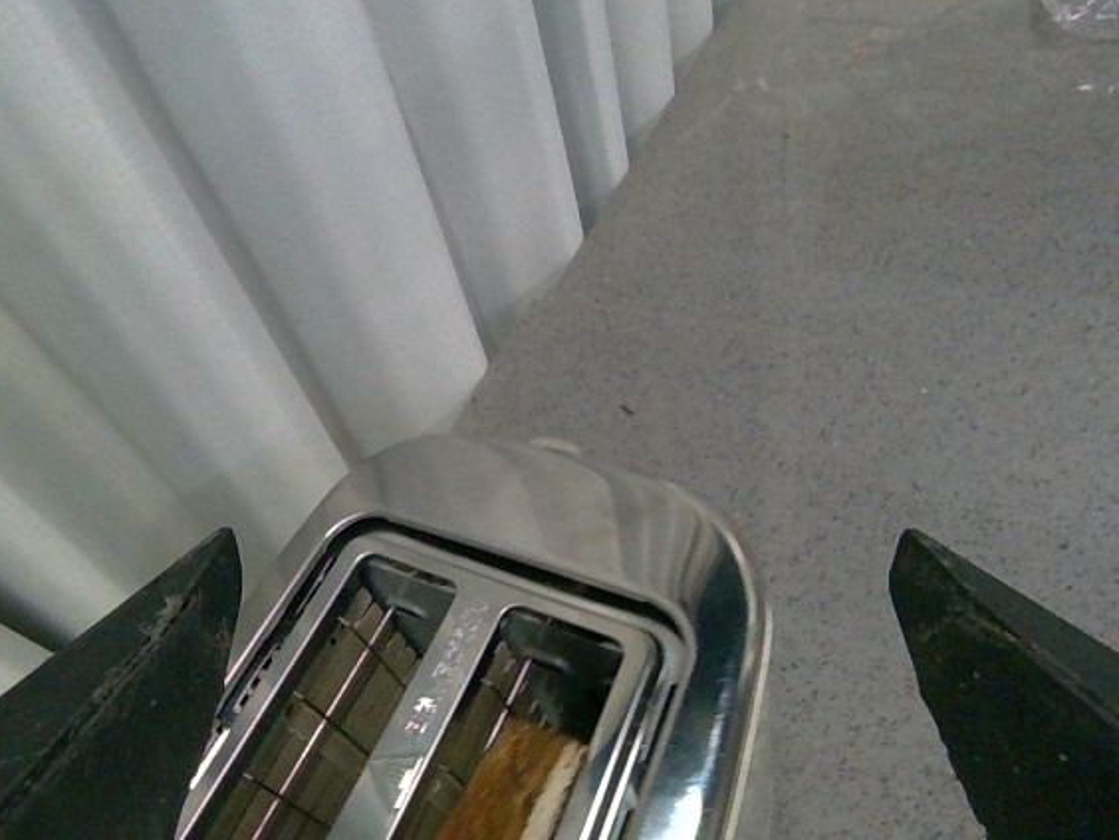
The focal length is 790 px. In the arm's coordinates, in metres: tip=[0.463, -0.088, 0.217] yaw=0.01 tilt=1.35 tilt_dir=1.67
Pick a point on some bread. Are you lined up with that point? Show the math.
Bread: pixel (520, 781)
Spot straight below the gripper: (692, 829)
Error right in the image ≈ -0.041 m
Error up in the image ≈ 0.014 m
Image right, in the arm's axes = (cos(yaw), sin(yaw)) = (cos(0.01), sin(0.01)) = (1.000, 0.010)
Image up, in the arm's axes = (-sin(yaw), cos(yaw)) = (-0.010, 1.000)
Move = error right × image right + error up × image up = -0.041 × (1.000, 0.010) + 0.014 × (-0.010, 1.000) = (-0.041, 0.014) m
Goal = tip + move = (0.463, -0.088) + (-0.041, 0.014) = (0.422, -0.074) m
Distance to move = √((-0.041)² + 0.014²) = 0.043 m
Lined up (within 0.02 m)? 0.043 ≥ 0.02, so no
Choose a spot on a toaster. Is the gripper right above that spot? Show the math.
Toaster: pixel (477, 586)
Spot straight below the gripper: (692, 829)
Error right in the image ≈ -0.052 m
Error up in the image ≈ 0.071 m
Image right, in the arm's axes = (cos(yaw), sin(yaw)) = (cos(0.01), sin(0.01)) = (1.000, 0.010)
Image up, in the arm's axes = (-sin(yaw), cos(yaw)) = (-0.010, 1.000)
Move = error right × image right + error up × image up = -0.052 × (1.000, 0.010) + 0.071 × (-0.010, 1.000) = (-0.053, 0.070) m
Goal = tip + move = (0.463, -0.088) + (-0.053, 0.070) = (0.410, -0.018) m
Distance to move = √((-0.053)² + 0.070²) = 0.088 m
Lined up (within 0.02 m)? 0.088 ≥ 0.02, so no
